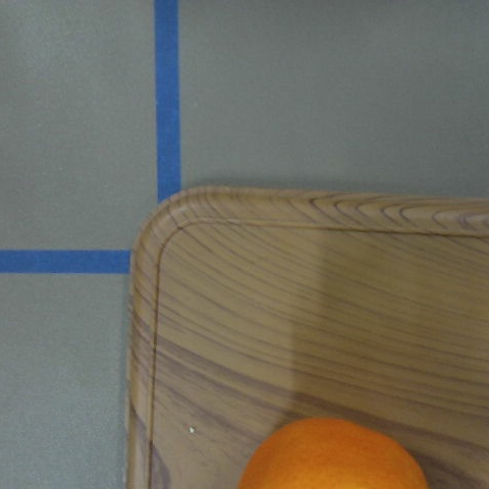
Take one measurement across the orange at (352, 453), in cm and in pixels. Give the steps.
True size ≈ 5.3 cm
Edge pixels: (255, 453), (409, 453)
Size in the image = 409 - 255 = 154 px
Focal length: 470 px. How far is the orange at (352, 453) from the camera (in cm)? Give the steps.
Distance = focal length × true size / size in the image = 470 × 5.3 / 154 = 16.2 cm
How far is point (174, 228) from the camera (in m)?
0.186
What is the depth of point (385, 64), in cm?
19.0
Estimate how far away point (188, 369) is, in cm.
18.7
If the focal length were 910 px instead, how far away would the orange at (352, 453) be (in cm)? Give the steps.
Distance = focal length × true size / size in the image = 910 × 5.3 / 154 = 31.3 cm
